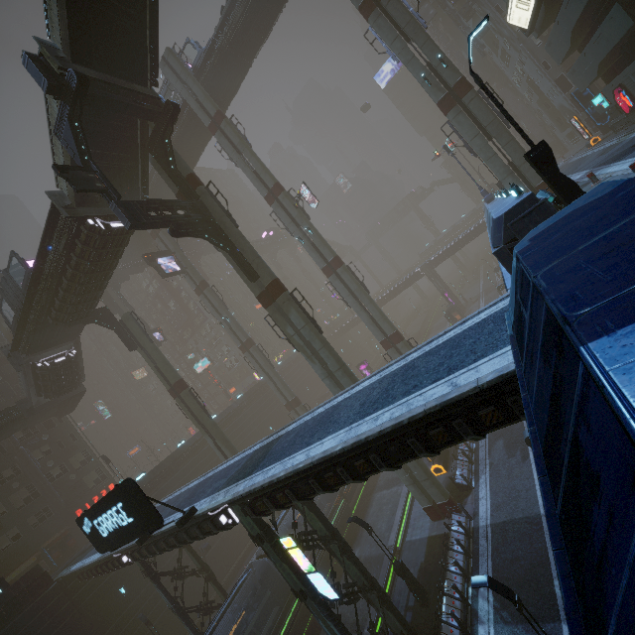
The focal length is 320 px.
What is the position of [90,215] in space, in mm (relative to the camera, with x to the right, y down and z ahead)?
(-13712, -6151, 19203)

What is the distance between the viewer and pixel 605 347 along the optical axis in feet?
4.24

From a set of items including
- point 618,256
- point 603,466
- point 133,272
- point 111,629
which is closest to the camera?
point 603,466

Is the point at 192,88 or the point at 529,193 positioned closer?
the point at 529,193

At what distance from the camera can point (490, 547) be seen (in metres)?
17.0

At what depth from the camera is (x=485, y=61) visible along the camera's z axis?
5322 cm

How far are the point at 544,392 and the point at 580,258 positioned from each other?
105cm

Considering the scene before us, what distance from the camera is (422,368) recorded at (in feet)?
30.3

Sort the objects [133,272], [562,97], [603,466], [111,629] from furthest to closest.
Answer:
[133,272]
[562,97]
[111,629]
[603,466]

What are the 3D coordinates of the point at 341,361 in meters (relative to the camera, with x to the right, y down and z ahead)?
(1.59, 2.88, 20.73)

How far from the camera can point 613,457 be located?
1.03 metres

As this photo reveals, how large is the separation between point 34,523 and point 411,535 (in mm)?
41183

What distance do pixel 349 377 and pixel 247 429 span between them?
31281 mm

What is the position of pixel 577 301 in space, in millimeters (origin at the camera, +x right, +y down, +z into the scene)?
(1467, -92, 1788)

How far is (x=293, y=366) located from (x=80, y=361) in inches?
1376

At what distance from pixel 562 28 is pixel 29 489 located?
66.7m

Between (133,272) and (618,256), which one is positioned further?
(133,272)

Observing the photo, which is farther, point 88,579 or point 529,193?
point 88,579

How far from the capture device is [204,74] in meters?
31.6

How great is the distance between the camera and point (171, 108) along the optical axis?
19.1m

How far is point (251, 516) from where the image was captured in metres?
12.5

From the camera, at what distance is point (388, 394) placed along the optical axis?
9312mm

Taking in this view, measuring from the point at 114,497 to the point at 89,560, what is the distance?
17.4 meters
